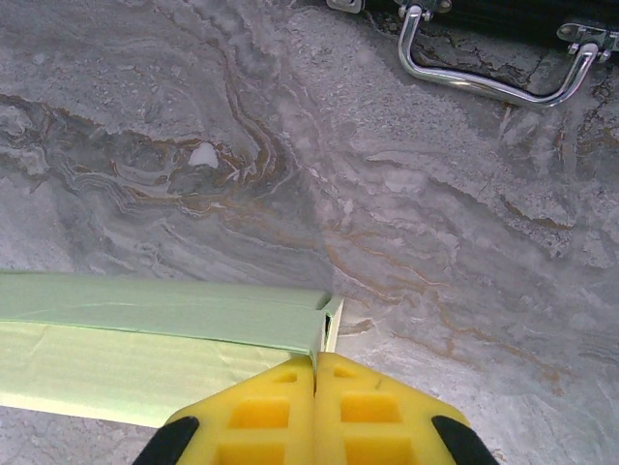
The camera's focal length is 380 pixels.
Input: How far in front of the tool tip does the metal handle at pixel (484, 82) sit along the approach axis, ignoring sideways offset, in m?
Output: 0.169 meters.
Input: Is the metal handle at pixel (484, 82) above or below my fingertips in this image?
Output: Above.
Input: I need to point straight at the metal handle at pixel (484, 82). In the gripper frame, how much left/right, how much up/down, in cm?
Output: Right by 10.2 centimeters, up by 5.8 centimeters.
